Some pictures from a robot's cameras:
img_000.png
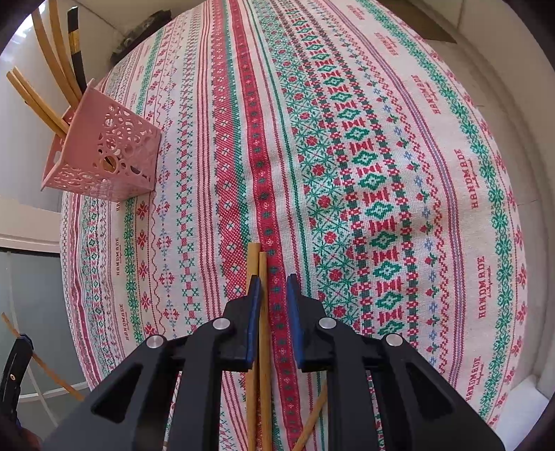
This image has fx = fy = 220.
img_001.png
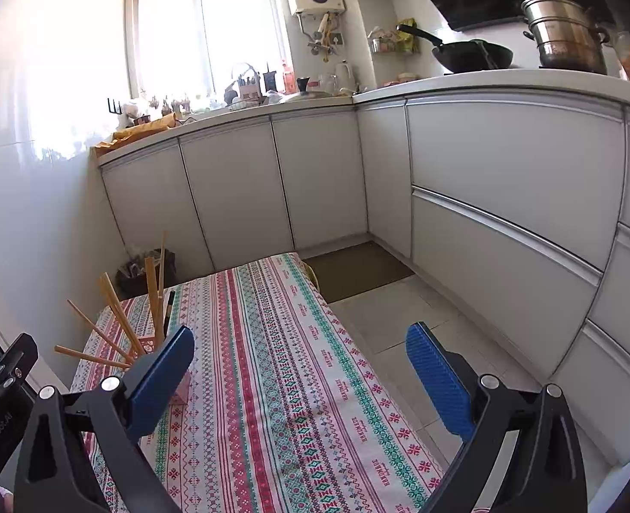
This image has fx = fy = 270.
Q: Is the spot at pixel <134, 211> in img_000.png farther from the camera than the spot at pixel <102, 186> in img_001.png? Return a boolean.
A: false
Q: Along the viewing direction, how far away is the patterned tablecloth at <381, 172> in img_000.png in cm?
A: about 11.6 cm
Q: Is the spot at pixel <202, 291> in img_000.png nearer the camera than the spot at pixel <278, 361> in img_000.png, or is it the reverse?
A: the spot at pixel <278, 361> in img_000.png
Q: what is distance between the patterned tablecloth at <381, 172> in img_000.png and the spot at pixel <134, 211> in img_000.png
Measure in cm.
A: about 21.4 cm
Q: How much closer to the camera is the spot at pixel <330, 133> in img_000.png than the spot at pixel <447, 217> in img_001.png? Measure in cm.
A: 63.9 cm
